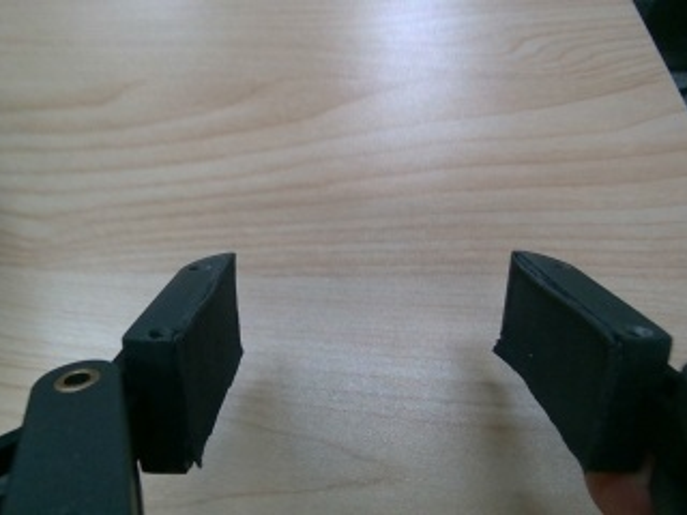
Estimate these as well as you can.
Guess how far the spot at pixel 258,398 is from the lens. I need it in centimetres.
~11.6 cm
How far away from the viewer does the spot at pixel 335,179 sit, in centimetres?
~15.1 cm
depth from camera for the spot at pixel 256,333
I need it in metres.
~0.124 m
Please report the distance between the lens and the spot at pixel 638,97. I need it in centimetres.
~16.6 cm
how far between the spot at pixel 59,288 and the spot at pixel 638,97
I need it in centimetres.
~20.1 cm
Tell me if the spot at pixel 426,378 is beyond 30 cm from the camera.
Nope
